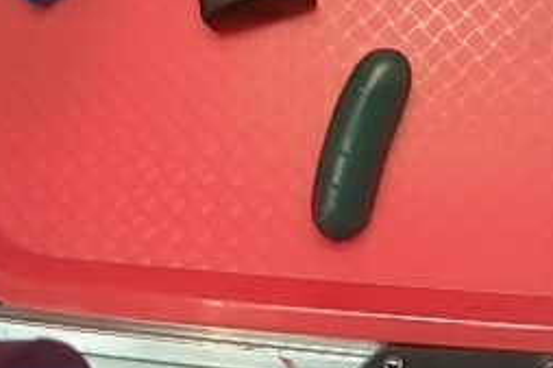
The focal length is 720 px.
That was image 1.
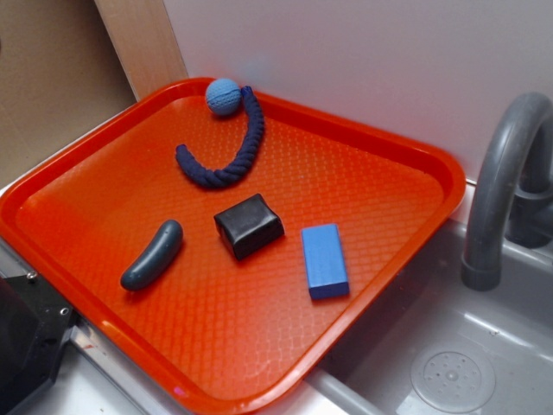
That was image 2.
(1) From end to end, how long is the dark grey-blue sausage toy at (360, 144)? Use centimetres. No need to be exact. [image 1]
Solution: 7 cm
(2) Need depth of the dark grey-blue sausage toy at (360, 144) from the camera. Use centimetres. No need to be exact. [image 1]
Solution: 27 cm
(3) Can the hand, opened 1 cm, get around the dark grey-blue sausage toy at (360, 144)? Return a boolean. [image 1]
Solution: false
